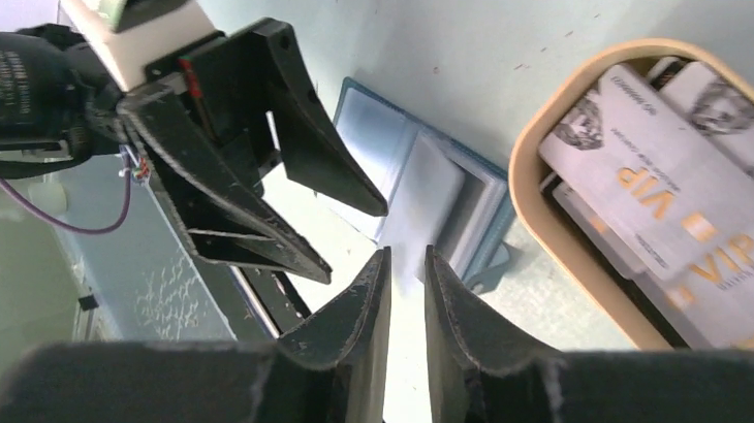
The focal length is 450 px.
longest side of the credit card at (x=664, y=189): 84 millimeters
breadth of the credit card at (x=664, y=189): 54 millimeters
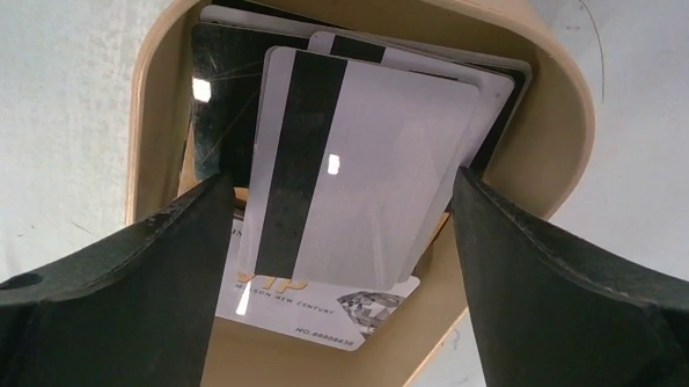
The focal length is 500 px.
breadth of the white credit card at (x=361, y=122): 54 millimeters
